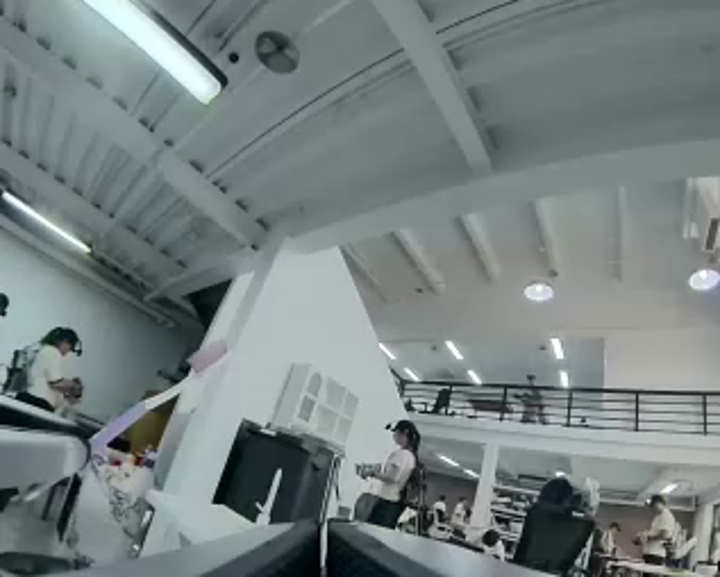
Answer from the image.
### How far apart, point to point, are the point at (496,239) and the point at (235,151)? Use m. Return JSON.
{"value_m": 6.027}

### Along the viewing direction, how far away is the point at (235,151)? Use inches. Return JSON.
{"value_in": 88.8}

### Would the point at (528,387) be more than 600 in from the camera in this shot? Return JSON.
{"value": false}

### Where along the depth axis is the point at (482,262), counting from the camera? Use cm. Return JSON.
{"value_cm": 750.6}

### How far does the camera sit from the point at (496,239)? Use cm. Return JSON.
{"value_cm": 703.9}

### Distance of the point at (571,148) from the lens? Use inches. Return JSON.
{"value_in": 57.6}

